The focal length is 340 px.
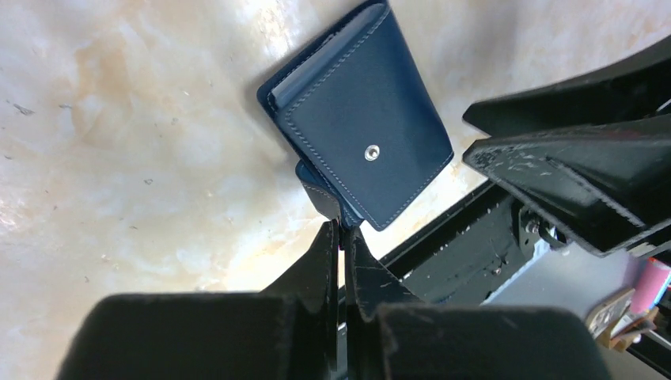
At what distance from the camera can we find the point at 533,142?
0.494ft

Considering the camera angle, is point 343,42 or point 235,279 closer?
point 343,42

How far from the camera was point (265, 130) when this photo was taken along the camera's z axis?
163 mm

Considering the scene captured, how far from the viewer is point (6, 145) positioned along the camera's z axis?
0.385ft

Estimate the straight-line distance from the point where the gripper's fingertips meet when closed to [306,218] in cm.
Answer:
5.2

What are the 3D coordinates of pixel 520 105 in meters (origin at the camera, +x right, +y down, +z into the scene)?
(0.095, -0.045, 0.179)

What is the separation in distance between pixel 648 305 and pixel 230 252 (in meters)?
0.85

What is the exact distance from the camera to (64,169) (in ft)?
0.42

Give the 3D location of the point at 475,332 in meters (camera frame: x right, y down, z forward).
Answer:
(0.012, 0.013, 0.031)

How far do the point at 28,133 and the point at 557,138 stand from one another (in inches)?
8.11

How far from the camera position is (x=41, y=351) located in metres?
0.15

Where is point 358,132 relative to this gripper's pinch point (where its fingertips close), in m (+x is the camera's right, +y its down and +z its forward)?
(0.009, -0.047, 0.016)

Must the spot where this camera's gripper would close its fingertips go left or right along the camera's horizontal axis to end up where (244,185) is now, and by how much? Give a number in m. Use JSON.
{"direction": "left", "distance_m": 0.048}

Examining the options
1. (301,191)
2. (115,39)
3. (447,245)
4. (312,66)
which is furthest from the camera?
(447,245)

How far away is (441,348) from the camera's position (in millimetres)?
30

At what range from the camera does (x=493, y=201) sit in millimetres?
295

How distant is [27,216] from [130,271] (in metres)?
0.04

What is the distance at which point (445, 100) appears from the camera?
21.3 cm

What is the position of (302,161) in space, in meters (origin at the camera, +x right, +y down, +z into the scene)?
(-0.019, -0.014, 0.171)

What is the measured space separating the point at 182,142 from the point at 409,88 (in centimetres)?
11.0

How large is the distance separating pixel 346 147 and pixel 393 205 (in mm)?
53

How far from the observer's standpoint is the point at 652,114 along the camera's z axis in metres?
0.16

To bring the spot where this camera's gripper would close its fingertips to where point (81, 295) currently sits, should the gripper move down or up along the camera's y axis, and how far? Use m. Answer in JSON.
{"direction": "down", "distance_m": 0.028}

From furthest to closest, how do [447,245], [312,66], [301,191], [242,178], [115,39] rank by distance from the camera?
[447,245] > [301,191] > [242,178] > [312,66] > [115,39]

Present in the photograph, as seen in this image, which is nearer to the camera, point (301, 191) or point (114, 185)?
point (114, 185)

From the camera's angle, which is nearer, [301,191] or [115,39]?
[115,39]

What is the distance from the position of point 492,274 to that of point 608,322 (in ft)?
1.68
